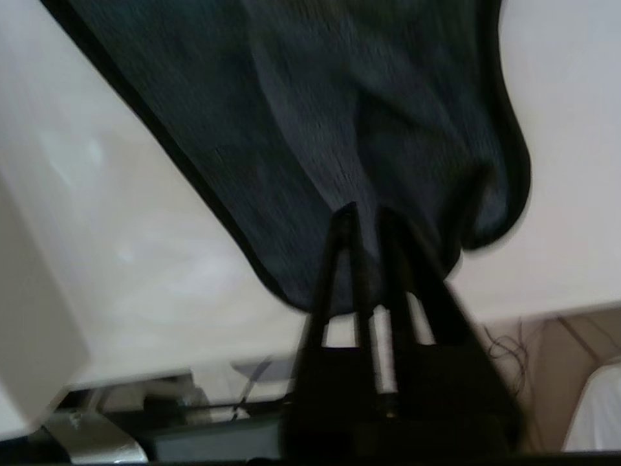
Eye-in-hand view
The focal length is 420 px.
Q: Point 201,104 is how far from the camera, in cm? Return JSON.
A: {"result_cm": 18.4}
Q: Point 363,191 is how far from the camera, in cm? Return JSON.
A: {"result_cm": 19.1}
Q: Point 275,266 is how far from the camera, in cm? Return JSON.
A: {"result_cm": 23.1}
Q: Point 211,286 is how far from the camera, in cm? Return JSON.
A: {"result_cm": 24.0}
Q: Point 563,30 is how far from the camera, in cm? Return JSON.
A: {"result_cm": 17.3}
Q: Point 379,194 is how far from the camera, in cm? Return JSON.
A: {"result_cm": 19.1}
